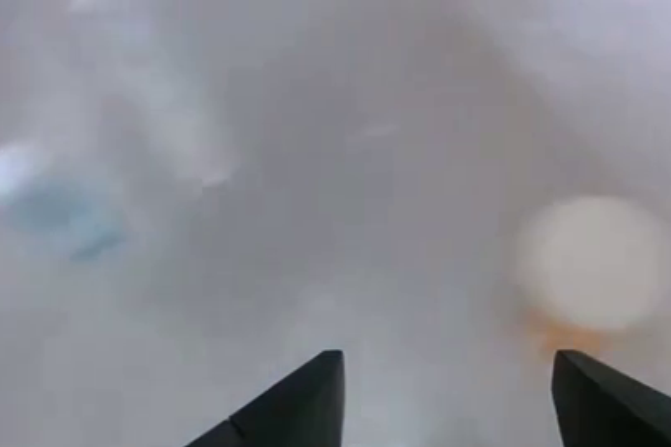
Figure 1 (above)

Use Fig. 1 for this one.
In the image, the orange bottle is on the right.
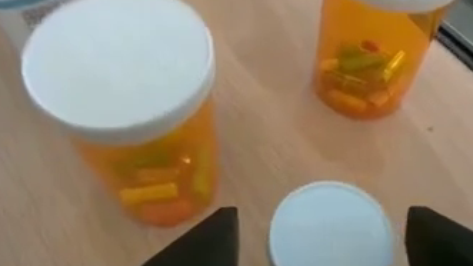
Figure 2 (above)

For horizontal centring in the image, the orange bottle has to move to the right.
